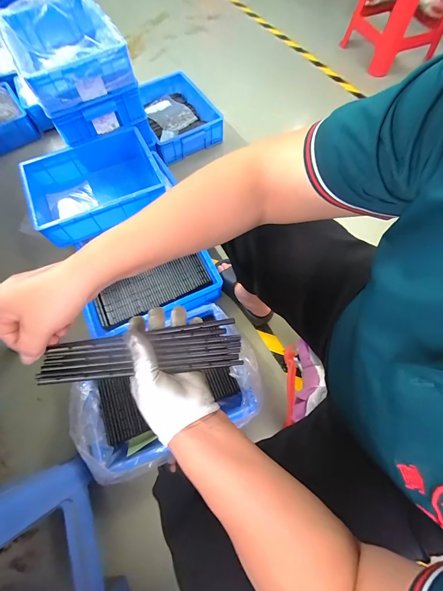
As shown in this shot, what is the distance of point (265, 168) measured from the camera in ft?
0.890

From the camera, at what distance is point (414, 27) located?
1.253 meters

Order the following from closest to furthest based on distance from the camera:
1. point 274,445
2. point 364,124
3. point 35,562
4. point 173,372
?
1. point 364,124
2. point 173,372
3. point 274,445
4. point 35,562

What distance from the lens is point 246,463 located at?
251mm

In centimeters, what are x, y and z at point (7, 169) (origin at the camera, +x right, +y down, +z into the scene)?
(-105.3, -62.0, 128.3)

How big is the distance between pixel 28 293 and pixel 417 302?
0.327 m

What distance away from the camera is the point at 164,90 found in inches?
52.43

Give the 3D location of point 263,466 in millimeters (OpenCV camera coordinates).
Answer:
(42, 169, 259)

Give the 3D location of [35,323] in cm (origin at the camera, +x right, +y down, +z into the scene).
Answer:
(-17.3, 2.6, 24.2)

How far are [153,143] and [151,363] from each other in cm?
106.6

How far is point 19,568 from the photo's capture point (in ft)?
2.014

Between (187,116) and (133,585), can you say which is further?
(187,116)

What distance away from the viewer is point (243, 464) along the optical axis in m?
0.249

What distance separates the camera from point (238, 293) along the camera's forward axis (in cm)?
76.4

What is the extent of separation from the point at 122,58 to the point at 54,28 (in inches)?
16.52

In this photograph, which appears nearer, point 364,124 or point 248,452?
point 364,124

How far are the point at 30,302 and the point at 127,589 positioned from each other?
2.522ft

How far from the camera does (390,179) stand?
19.3 cm

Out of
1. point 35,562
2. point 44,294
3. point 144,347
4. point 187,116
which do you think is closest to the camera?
point 44,294

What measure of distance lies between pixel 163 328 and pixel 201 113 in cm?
135.5

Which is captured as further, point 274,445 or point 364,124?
point 274,445

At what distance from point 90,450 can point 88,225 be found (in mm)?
631

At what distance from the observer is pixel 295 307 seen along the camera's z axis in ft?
1.614
